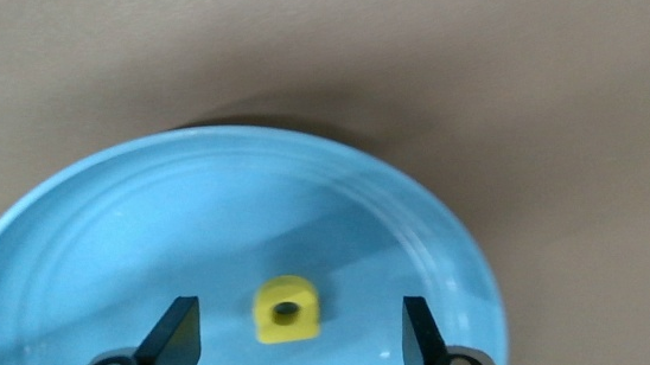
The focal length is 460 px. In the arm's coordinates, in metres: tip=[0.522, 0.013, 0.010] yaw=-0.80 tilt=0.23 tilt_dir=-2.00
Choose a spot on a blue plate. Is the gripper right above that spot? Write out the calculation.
Blue plate: pixel (100, 244)
Where the gripper would land: (300, 300)
Offset right in the image ~ -0.071 m
Offset up in the image ~ 0.024 m
Image right, in the arm's axes = (cos(yaw), sin(yaw)) = (cos(-0.80), sin(-0.80)) = (0.697, -0.717)
Image up, in the arm's axes = (-sin(yaw), cos(yaw)) = (0.717, 0.697)
Move = offset right * image right + offset up * image up = -0.071 * (0.697, -0.717) + 0.024 * (0.717, 0.697) = (-0.032, 0.068) m
Goal = tip + move = (0.522, 0.013) + (-0.032, 0.068) = (0.490, 0.081) m
Length of the move = sqrt((-0.032)**2 + 0.068**2) = 0.075 m
Lined up (within 0.02 m)? 0.075 >= 0.02, so no
